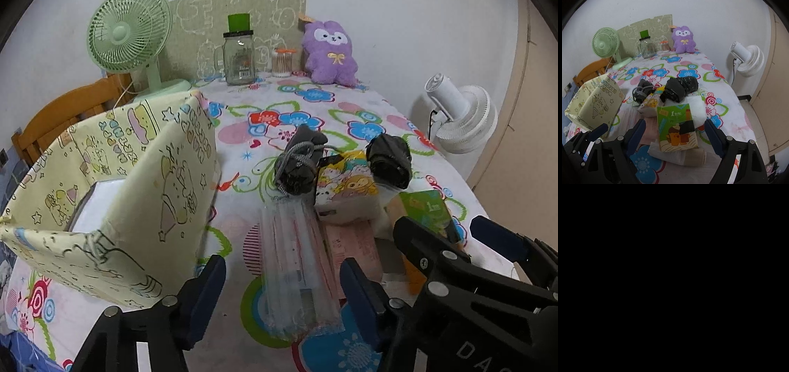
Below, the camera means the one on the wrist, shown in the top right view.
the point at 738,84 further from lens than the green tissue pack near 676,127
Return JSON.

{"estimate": true}

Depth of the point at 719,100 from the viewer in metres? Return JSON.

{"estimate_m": 0.198}

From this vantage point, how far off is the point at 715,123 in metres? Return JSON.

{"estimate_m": 0.158}

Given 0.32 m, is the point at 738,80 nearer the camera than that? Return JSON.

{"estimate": false}

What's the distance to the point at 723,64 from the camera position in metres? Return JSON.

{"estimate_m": 0.661}

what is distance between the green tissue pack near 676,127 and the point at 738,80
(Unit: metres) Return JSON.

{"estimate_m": 1.014}

